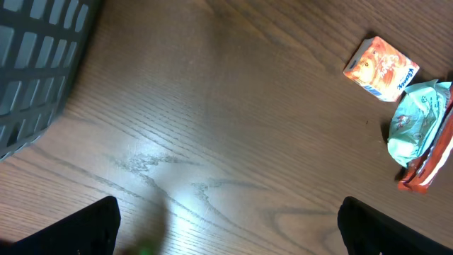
> In metres, what is the displacement from the camera's optical center to the teal packet? Use the axes x right, y up, z backward.
[0.251, 0.007, -0.304]
